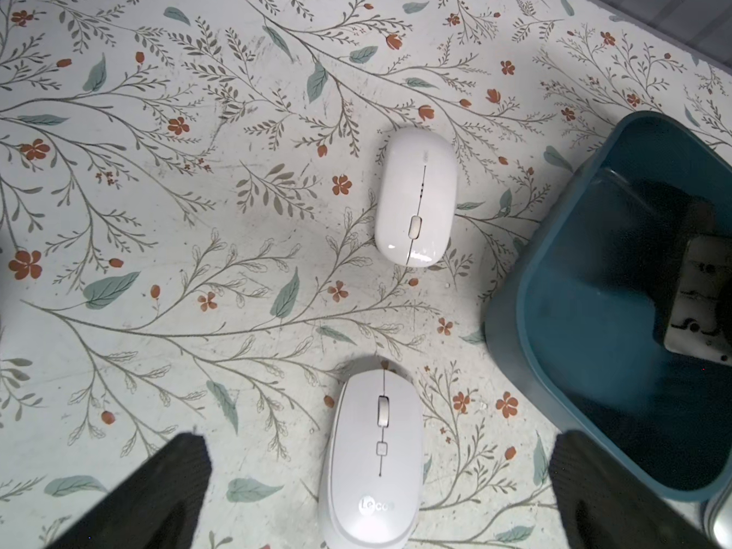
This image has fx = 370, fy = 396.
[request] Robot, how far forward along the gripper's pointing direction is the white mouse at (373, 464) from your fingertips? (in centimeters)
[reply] 7.6
